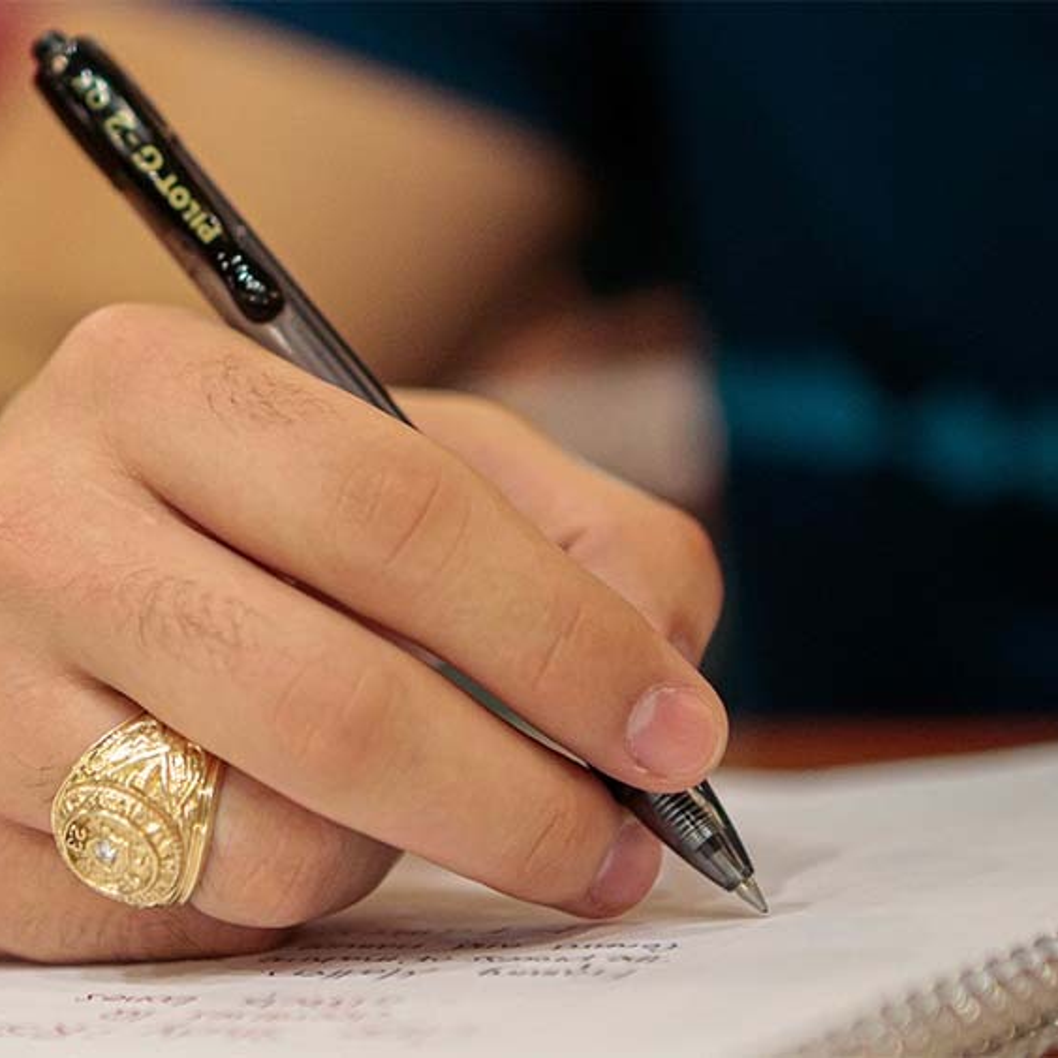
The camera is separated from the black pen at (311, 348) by 31.9 centimetres.
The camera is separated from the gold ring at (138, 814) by 30.6 centimetres.
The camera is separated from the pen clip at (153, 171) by 33.1 centimetres.
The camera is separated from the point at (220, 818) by 30.8 centimetres.
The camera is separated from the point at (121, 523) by 31.0 centimetres.
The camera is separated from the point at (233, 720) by 29.8 centimetres.
